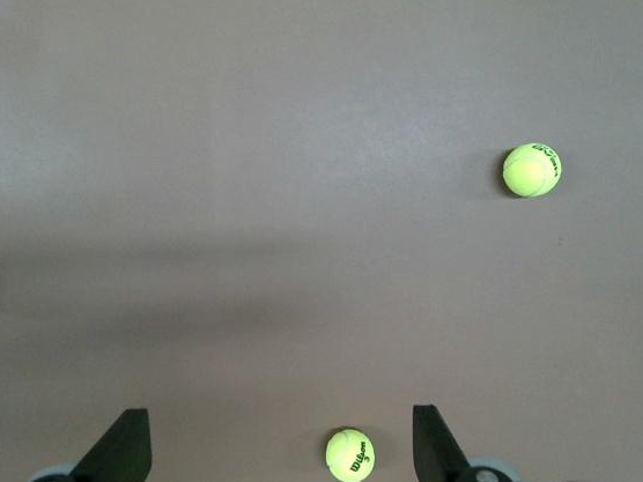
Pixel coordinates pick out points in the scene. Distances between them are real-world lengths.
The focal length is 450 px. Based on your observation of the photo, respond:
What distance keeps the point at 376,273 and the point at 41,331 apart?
48.6 centimetres

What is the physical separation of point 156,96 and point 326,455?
544 millimetres

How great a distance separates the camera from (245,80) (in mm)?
586

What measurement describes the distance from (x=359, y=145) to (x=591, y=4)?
1.127 ft

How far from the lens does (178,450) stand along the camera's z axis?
2.145ft

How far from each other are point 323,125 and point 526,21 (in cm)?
29.2

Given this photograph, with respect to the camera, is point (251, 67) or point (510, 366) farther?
point (510, 366)

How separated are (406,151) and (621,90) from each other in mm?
292

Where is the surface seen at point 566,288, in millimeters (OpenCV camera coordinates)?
(343, 67, 630)

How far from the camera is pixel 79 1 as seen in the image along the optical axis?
22.42 inches

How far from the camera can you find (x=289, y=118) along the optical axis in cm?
59.4

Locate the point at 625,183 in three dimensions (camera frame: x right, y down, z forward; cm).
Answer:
(41.1, -7.8, 61.1)

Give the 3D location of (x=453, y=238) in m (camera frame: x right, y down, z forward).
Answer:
(0.181, -0.003, 0.618)

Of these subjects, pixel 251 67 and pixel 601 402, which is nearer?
pixel 251 67

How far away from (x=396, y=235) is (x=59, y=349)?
508 millimetres

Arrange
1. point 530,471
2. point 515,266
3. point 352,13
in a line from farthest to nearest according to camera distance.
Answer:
1. point 530,471
2. point 515,266
3. point 352,13

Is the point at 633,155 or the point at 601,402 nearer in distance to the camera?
the point at 633,155

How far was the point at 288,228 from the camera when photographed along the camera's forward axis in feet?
2.01

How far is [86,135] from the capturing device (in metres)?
0.59

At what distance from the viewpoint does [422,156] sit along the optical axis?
0.60 metres

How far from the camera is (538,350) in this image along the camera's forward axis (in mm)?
641

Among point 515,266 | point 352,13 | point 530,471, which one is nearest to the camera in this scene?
point 352,13

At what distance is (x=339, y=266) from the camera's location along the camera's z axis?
621 millimetres
